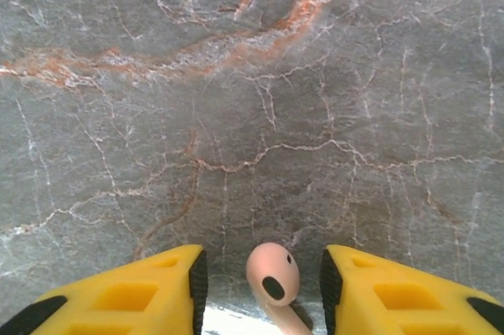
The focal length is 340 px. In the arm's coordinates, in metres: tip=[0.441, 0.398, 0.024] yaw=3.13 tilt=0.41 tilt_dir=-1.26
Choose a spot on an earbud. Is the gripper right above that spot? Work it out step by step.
Earbud: pixel (272, 269)
Spot straight below the gripper: (265, 260)
Offset right in the picture: about 0.004 m
Offset up in the picture: about 0.003 m
Picture right, in the arm's axes = (cos(yaw), sin(yaw)) = (cos(3.13), sin(3.13)) = (-1.000, 0.012)
Picture up, in the arm's axes = (-sin(yaw), cos(yaw)) = (-0.012, -1.000)
Move = offset right * picture right + offset up * picture up = 0.004 * (-1.000, 0.012) + 0.003 * (-0.012, -1.000) = (-0.004, -0.003) m
New position = tip + move = (0.441, 0.398) + (-0.004, -0.003) = (0.437, 0.395) m
Length of the move = sqrt((-0.004)^2 + (-0.003)^2) = 0.005 m
Lined up (within 0.02 m)? 0.005 < 0.02, so yes
